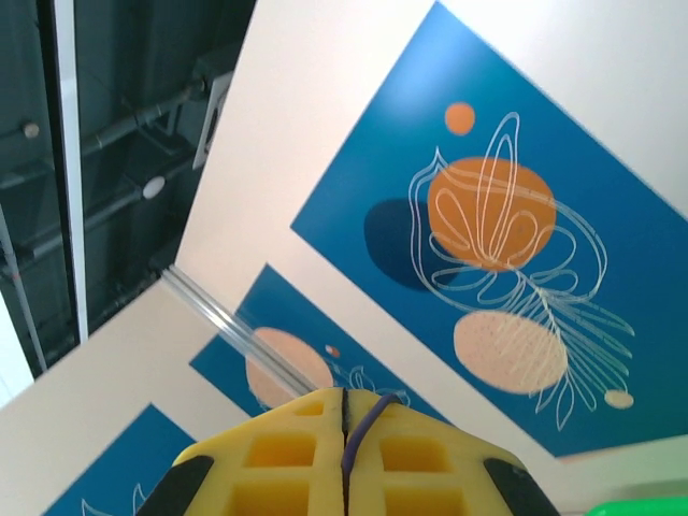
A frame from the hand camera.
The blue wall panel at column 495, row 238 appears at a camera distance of 54.1 centimetres.
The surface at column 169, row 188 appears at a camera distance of 404.5 centimetres.
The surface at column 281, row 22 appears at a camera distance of 51.1 centimetres.
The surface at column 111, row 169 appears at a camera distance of 317.1 centimetres.
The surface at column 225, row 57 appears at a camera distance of 306.9 centimetres.
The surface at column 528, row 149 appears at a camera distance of 45.6 centimetres.
